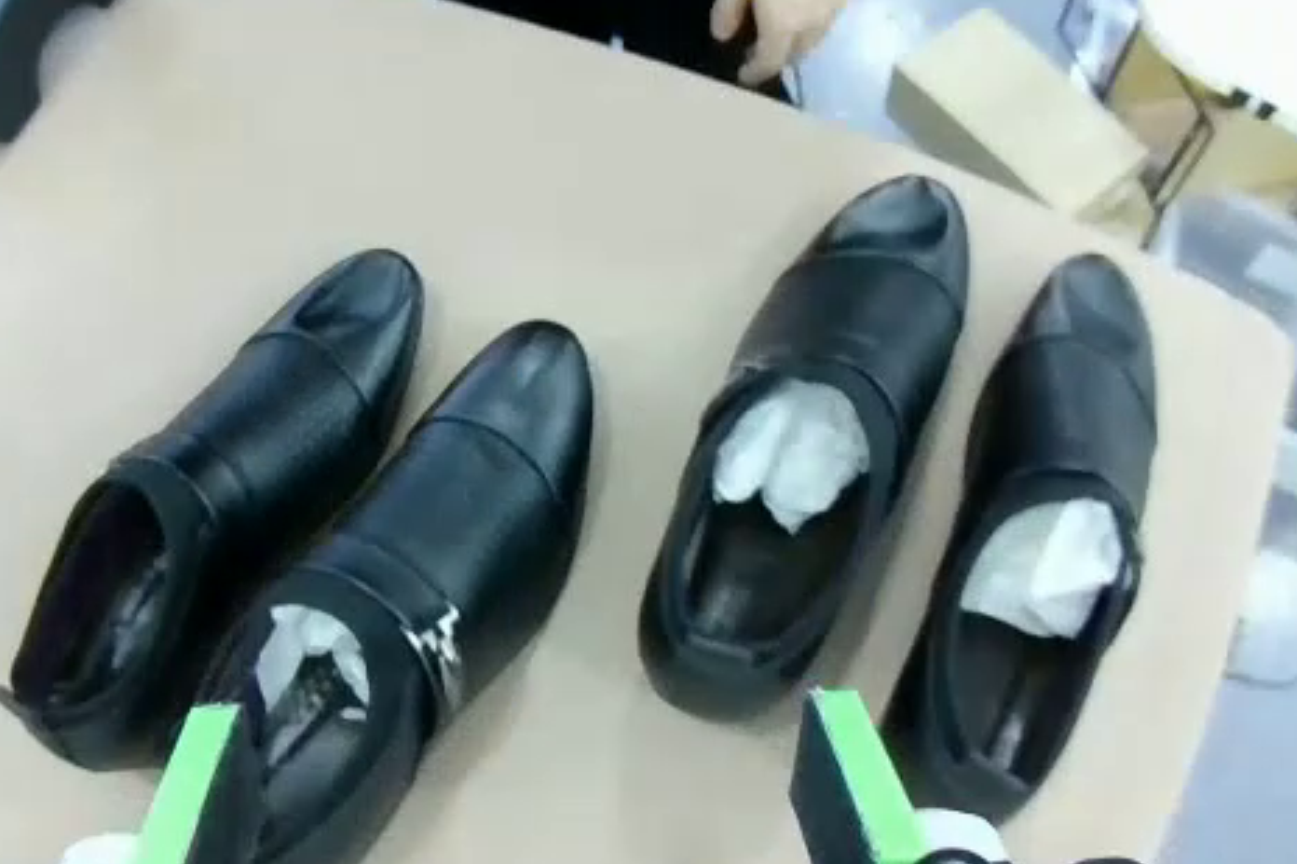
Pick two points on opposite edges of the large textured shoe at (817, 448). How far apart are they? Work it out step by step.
True span ≈ 7.6 cm
Edge pixels: (710, 407), (900, 480)
Span in the image = √((900 − 710)² + (480 − 407)²) = 204 px
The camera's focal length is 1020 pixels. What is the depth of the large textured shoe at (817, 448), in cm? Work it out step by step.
Depth = focal length × true span ÷ span in the image = 1020 × 7.6 ÷ 204 = 38.0 cm
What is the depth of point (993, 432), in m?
0.380
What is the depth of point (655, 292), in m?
0.481
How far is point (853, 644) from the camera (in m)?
0.408
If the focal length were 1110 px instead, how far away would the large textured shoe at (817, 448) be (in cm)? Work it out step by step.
Depth = focal length × true span ÷ span in the image = 1110 × 7.6 ÷ 204 = 41.4 cm
